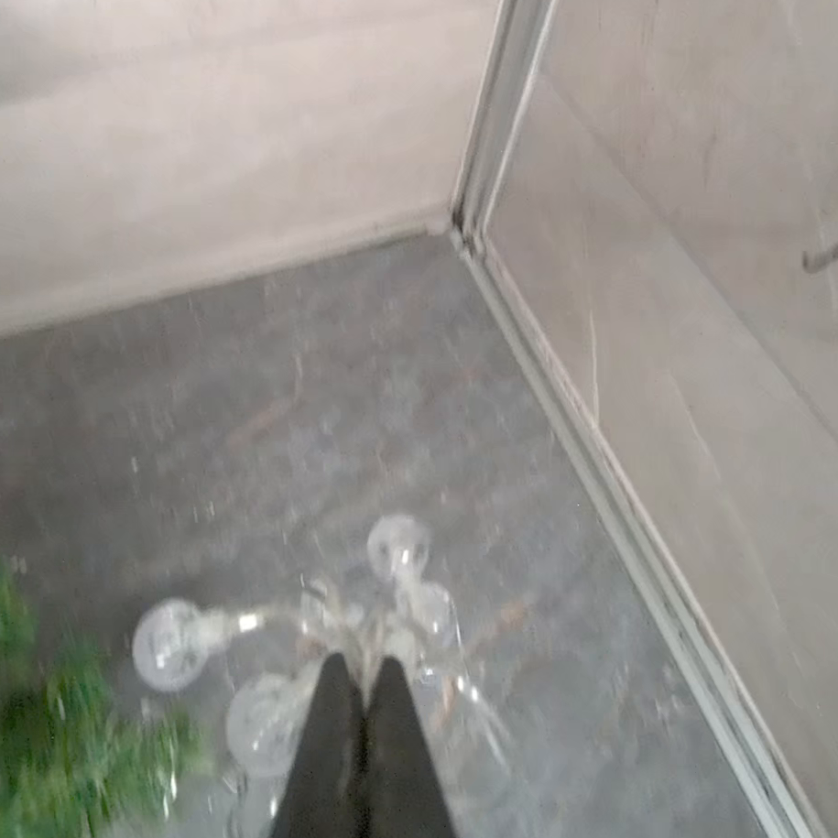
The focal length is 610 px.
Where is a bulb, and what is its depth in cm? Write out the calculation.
Location: (170, 654)
Edge pixels: (133, 656), (202, 636)
Size in pixels = √((202 − 133)² + (656 − 636)²) = 72 px
Actual size ≈ 5.1 cm
Distance from the camera = focal length × actual size / size in pixels = 610 × 5.1 / 72 = 43.2 cm
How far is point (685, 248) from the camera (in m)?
0.47
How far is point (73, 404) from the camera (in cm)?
56.0
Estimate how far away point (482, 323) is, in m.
0.65
